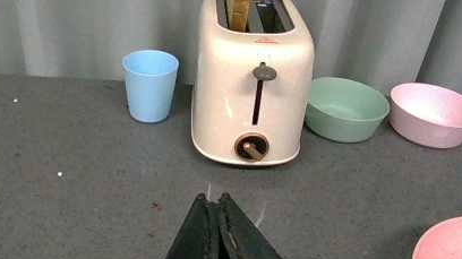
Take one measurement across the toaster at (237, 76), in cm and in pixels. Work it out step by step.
Physical size ≈ 12.7 cm
Endpoints: (196, 73), (309, 82)
Apparent size = √((309 - 196)² + (82 - 73)²) = 113 px
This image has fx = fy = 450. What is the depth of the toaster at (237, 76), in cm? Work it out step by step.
Depth = focal length × physical size / apparent size = 450 × 12.7 / 113 = 50.6 cm
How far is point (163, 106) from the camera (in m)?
0.638
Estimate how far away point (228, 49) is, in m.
0.486
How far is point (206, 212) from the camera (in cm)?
9.0
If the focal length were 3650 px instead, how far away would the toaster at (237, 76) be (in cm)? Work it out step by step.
Depth = focal length × physical size / apparent size = 3650 × 12.7 / 113 = 410.2 cm
